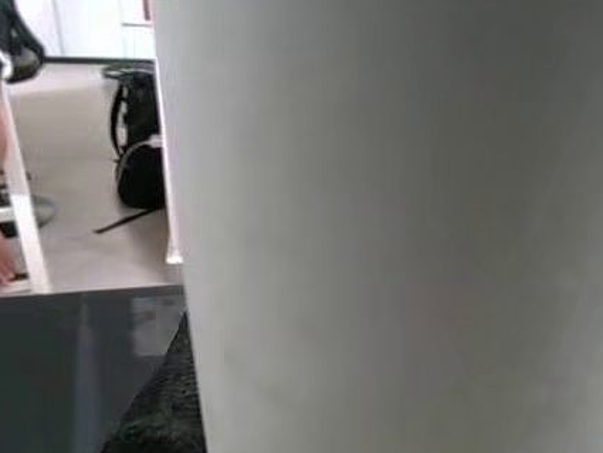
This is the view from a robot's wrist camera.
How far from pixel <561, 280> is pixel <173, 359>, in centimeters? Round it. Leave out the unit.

5

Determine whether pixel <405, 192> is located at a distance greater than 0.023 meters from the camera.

Yes.

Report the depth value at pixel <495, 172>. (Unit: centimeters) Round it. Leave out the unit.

5

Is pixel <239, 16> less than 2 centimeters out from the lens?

No.

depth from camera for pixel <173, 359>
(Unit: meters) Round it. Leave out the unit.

0.07

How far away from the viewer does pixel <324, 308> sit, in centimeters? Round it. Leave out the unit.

5

